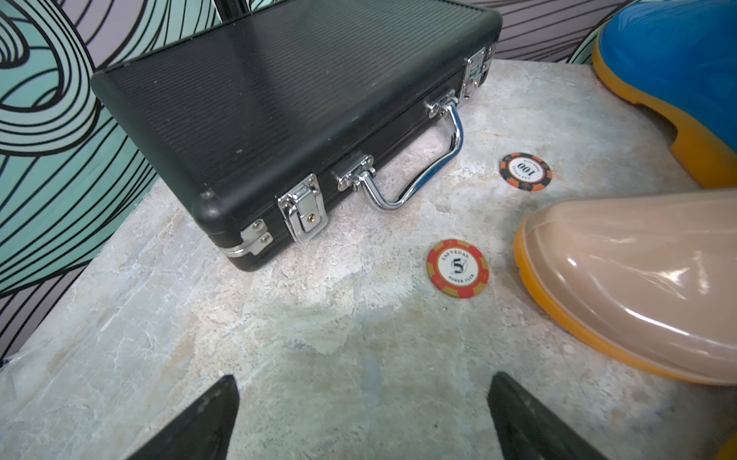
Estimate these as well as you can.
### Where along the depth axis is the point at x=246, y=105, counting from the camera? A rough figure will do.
Roughly 181mm.

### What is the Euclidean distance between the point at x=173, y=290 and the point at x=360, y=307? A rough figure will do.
Roughly 133mm.

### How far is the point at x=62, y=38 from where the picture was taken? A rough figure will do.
Roughly 209mm.

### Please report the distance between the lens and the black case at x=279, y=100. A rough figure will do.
Roughly 181mm.

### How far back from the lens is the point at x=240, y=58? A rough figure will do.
Roughly 217mm.

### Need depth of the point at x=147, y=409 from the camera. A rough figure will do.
Roughly 145mm.

